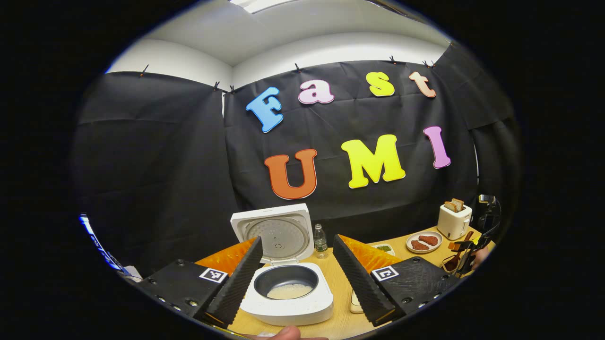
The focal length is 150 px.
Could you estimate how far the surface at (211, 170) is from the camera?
78.5 centimetres
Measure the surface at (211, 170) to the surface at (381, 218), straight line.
102.8 centimetres
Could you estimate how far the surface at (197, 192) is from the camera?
68.4 centimetres
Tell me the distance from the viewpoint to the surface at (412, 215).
67.8 centimetres
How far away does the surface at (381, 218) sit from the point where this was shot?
71.7 centimetres
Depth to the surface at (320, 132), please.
81.8 centimetres
